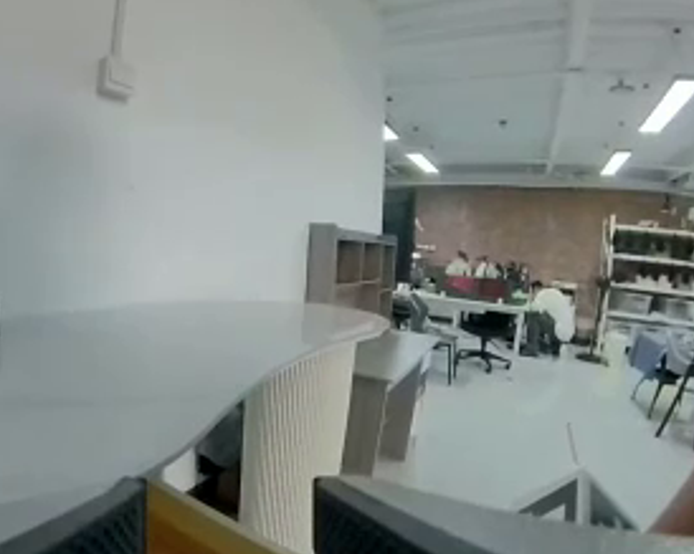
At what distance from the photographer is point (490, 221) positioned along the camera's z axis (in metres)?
5.546

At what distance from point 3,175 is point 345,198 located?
5.307 ft

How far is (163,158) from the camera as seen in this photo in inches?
36.50

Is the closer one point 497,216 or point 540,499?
point 540,499

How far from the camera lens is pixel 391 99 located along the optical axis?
388.6 centimetres

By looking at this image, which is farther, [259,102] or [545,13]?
[545,13]

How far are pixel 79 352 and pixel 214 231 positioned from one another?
2.339ft

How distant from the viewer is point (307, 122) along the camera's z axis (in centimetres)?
160.5

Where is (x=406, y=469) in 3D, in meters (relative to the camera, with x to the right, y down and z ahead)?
(0.373, 1.070, 2.056)

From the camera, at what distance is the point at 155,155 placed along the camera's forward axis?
90.0 cm

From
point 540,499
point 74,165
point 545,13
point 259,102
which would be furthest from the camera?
point 545,13

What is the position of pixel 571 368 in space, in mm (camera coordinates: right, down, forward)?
(2703, 1030, 4424)

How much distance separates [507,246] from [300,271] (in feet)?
15.218

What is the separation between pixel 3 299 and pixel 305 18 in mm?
1648

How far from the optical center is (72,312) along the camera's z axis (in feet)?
2.329

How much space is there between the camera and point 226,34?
1.110m

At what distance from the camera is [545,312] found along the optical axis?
4.886 metres

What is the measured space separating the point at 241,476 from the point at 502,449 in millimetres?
2021

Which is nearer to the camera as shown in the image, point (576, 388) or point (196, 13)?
point (196, 13)

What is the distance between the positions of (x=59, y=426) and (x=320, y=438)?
76.7cm

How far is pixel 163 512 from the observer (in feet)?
1.312

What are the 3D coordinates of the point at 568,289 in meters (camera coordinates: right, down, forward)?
(3.152, 0.150, 5.362)

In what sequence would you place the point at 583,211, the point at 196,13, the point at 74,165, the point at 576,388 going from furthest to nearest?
the point at 583,211
the point at 576,388
the point at 196,13
the point at 74,165
